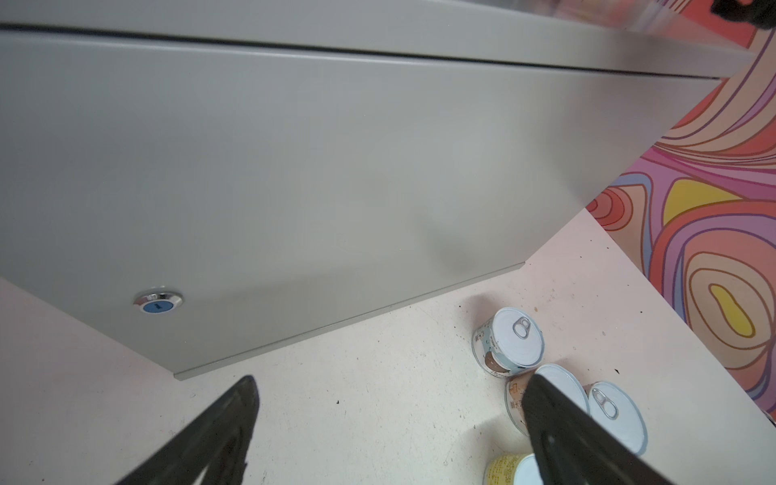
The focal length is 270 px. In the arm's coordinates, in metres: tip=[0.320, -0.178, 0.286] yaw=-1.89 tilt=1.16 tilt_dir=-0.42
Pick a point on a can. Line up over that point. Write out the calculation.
Can: at (507, 342)
Where the gripper would land: (329, 450)
Gap right in the image ~ 0.212 m
Gap up in the image ~ 0.105 m
Image right, in the arm's axes = (cos(yaw), sin(yaw)) = (cos(-1.89), sin(-1.89)) = (-0.314, -0.949)
Image up, in the arm's axes = (-sin(yaw), cos(yaw)) = (0.949, -0.314)
Move = gap right * image right + gap up * image up = 0.212 * (-0.314, -0.949) + 0.105 * (0.949, -0.314) = (0.033, -0.234) m
Goal = tip + move = (0.320, -0.178) + (0.033, -0.234) = (0.353, -0.412) m
Distance to move = sqrt(0.033**2 + (-0.234)**2) = 0.236 m
Already lined up (within 0.02 m)? 0.236 >= 0.02, so no
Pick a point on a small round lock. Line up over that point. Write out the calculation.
Small round lock: at (157, 302)
Where the gripper would land: (329, 450)
Gap right in the image ~ -0.138 m
Gap up in the image ~ 0.067 m
Image right, in the arm's axes = (cos(yaw), sin(yaw)) = (cos(-1.89), sin(-1.89)) = (-0.314, -0.949)
Image up, in the arm's axes = (-sin(yaw), cos(yaw)) = (0.949, -0.314)
Move = gap right * image right + gap up * image up = -0.138 * (-0.314, -0.949) + 0.067 * (0.949, -0.314) = (0.107, 0.110) m
Goal = tip + move = (0.320, -0.178) + (0.107, 0.110) = (0.427, -0.068) m
Distance to move = sqrt(0.107**2 + 0.110**2) = 0.153 m
Already lined up (within 0.02 m)? 0.153 >= 0.02, so no
